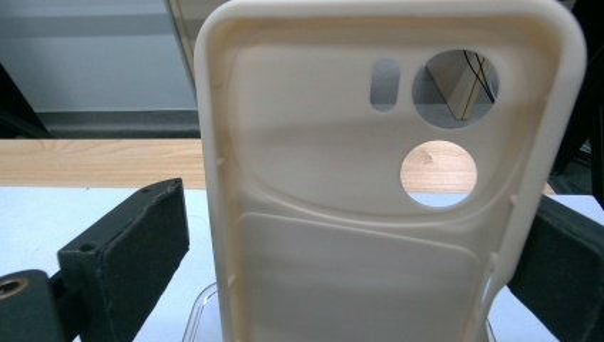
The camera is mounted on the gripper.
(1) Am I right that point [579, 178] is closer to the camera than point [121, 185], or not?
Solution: nope
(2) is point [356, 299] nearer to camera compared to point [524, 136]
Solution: nope
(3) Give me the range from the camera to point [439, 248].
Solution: About 8.3 centimeters from the camera.
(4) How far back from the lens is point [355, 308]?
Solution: It's 9.5 centimeters away.
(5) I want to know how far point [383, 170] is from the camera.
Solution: Approximately 7.8 centimeters.
